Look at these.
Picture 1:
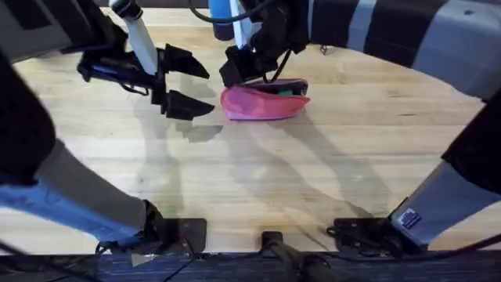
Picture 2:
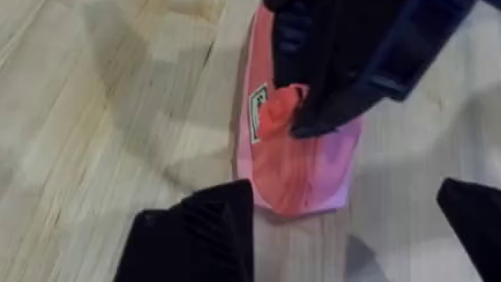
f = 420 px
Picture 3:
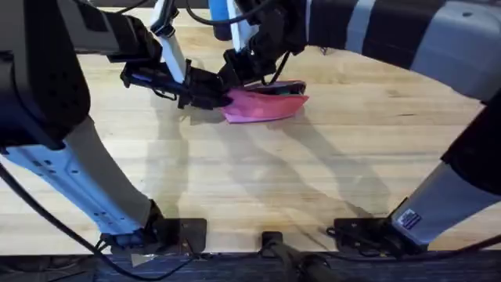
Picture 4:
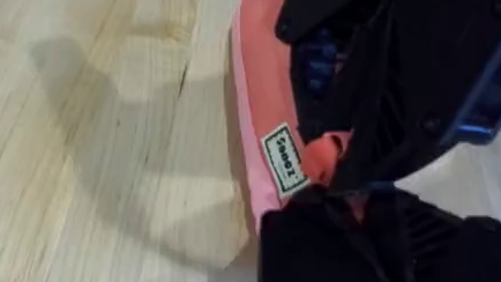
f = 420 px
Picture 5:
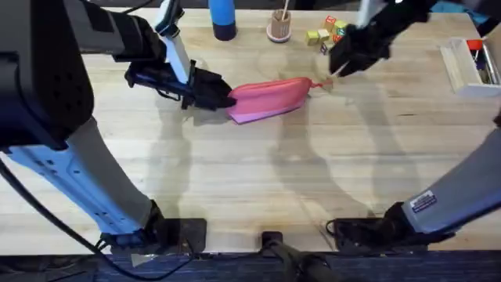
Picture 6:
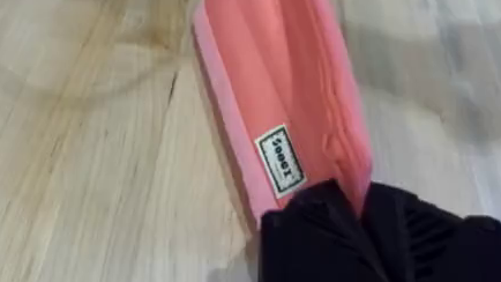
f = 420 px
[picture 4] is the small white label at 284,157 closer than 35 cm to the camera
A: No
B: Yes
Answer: B: Yes
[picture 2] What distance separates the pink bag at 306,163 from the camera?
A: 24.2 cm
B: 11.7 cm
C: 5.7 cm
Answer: A: 24.2 cm
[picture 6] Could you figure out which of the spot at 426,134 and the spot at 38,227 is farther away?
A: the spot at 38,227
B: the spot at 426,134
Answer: B: the spot at 426,134
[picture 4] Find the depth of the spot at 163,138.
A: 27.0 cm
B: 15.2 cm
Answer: A: 27.0 cm
